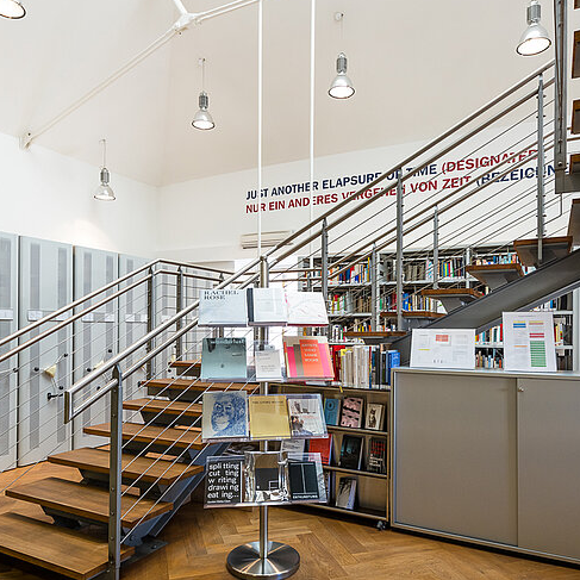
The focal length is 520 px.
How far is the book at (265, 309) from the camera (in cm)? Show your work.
Edges: (248, 306), (287, 306)
True span: about 20.8 cm
Span in pixels = 287 - 248 = 39 px
Distance = focal length * true span / span in pixels = 520 * 20.8 / 39 = 277.3 cm
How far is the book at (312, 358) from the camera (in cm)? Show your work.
Edges: (285, 359), (331, 359)
True span: about 25.3 cm
Span in pixels = 331 - 285 = 46 px
Distance = focal length * true span / span in pixels = 520 * 25.3 / 46 = 286.0 cm
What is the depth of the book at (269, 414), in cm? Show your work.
Edges: (269, 394), (269, 439)
True span: about 24.7 cm
Span in pixels = 439 - 394 = 45 px
Distance = focal length * true span / span in pixels = 520 * 24.7 / 45 = 285.4 cm
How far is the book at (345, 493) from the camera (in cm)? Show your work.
Edges: (349, 477), (344, 509)
True span: about 23.0 cm
Span in pixels = sqrt((349 - 344)^2 + (509 - 477)^2) = 32 px
Distance = focal length * true span / span in pixels = 520 * 23.0 / 32 = 373.8 cm
